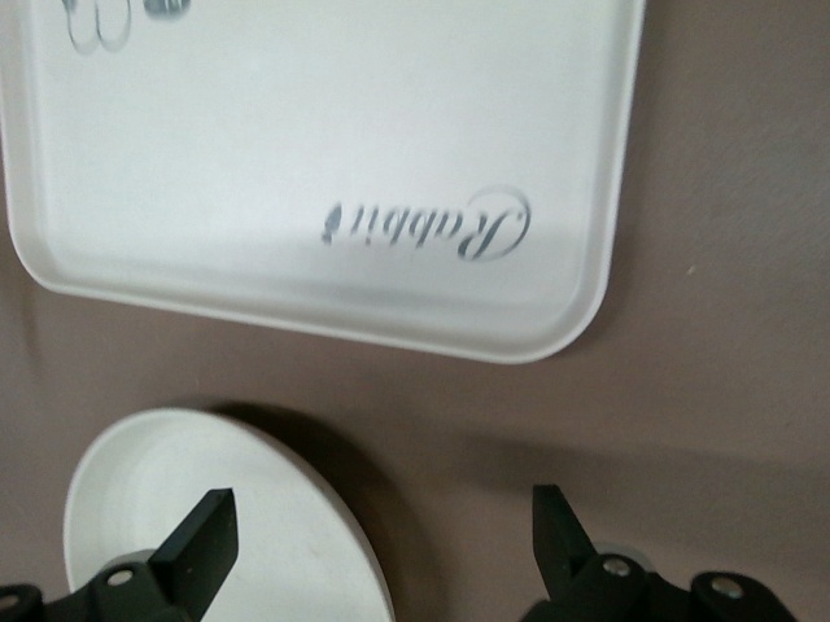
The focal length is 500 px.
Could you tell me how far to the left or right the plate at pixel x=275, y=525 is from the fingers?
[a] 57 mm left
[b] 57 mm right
[a]
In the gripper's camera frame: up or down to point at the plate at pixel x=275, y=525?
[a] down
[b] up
[a]
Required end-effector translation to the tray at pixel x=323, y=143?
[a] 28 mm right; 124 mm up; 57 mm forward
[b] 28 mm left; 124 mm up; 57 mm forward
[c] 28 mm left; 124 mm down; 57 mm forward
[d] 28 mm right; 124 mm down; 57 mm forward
[b]
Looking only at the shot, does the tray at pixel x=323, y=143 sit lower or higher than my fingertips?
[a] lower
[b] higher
[b]
